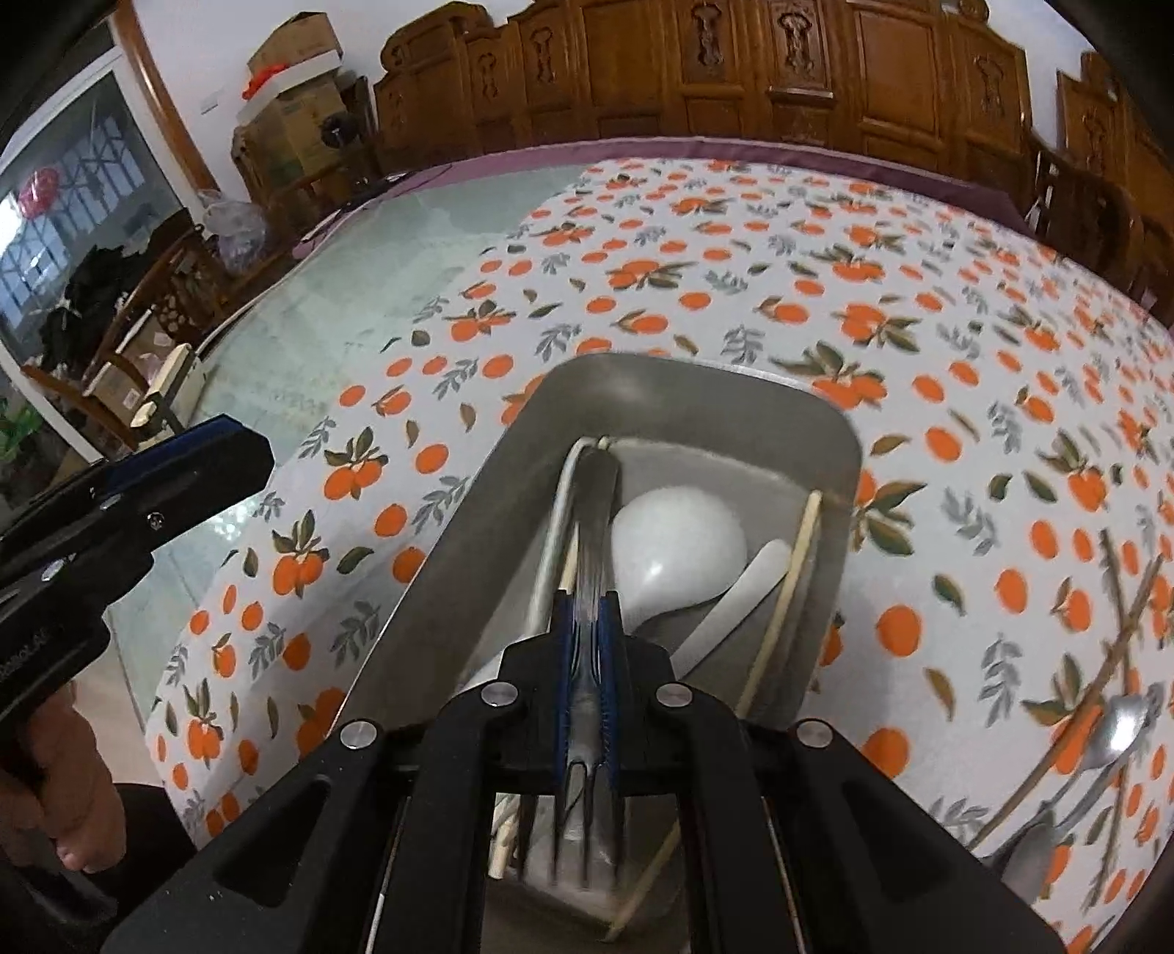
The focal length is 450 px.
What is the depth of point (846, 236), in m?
0.29
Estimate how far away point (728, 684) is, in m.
0.15
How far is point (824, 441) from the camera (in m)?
0.15
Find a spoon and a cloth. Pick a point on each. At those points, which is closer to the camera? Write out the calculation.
Spoon: at (679, 544), depth ≈ 15.9 cm
Cloth: at (882, 279), depth ≈ 24.9 cm
Comparison: 15.9 < 24.9
Closer: spoon
